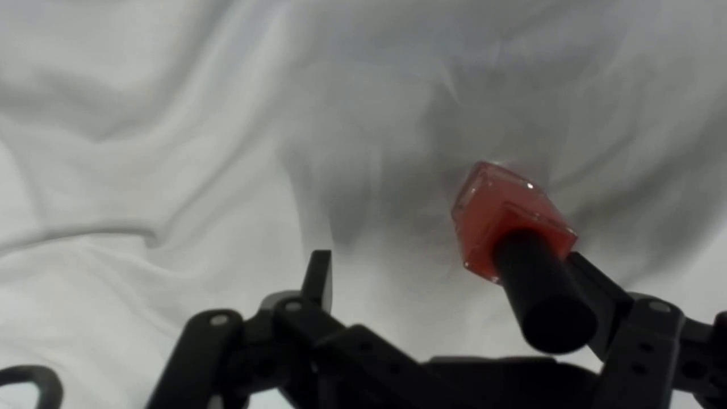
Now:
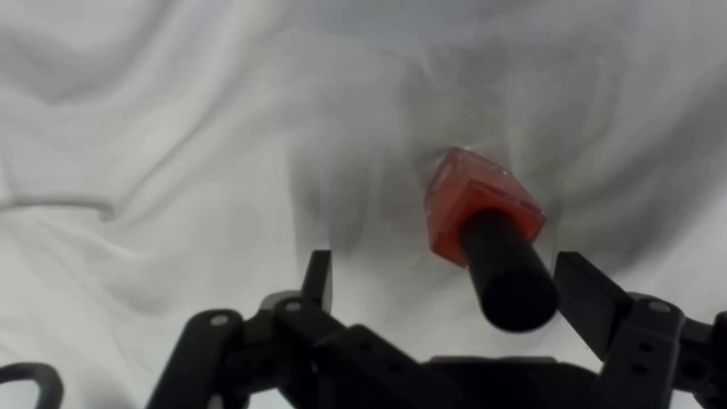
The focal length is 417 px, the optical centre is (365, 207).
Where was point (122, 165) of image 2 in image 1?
[163, 194]
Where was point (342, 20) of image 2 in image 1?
[367, 48]
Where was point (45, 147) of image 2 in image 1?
[91, 182]
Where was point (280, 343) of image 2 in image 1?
on the gripper
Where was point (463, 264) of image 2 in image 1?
[493, 280]
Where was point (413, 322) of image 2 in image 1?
[446, 328]
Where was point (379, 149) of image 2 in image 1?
[407, 167]
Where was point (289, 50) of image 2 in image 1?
[317, 79]
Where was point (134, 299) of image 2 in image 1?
[180, 317]
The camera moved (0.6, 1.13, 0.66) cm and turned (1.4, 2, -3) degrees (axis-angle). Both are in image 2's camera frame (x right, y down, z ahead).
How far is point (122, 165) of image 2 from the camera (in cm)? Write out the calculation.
In image 1: (163, 194)
Lens distortion: small
With the camera's turn undone = (163, 194) rotated by (-1.4, -2, 3) degrees = (146, 193)
Disparity in y = 193 - 165 = 28 px
Pixels from centre = 193 - 207 = -14 px
Depth = (focal length * move down - pixels from centre * move ahead) / disparity = (417 * 1.13 - (-14) * 0.66) / 28 = (471.21 - (-9.24)) / 28 = 480.45 / 28 = 17.2 cm
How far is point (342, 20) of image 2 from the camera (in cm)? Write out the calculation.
In image 1: (367, 48)
Lens distortion: small
With the camera's turn undone = (367, 48) rotated by (-1.4, -2, 3) degrees = (360, 59)
Disparity in y = 59 - 20 = 39 px
Pixels from centre = 59 - 207 = -148 px
Depth = (focal length * move down - pixels from centre * move ahead) / disparity = (417 * 1.13 - (-148) * 0.66) / 39 = (471.21 - (-97.68)) / 39 = 568.89 / 39 = 14.6 cm
